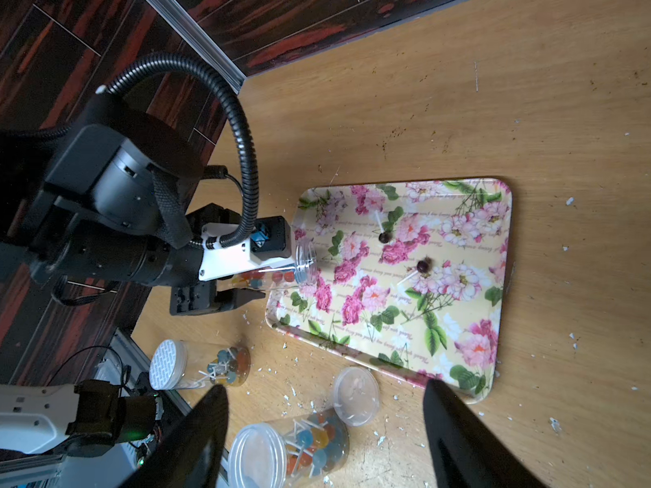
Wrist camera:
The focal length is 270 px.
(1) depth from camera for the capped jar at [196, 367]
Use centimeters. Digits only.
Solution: 35.0
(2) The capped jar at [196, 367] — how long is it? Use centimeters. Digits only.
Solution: 13.0
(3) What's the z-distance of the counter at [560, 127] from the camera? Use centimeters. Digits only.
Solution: 28.1
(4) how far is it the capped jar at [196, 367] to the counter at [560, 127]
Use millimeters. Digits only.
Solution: 488
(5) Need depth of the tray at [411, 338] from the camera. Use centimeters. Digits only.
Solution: 29.3
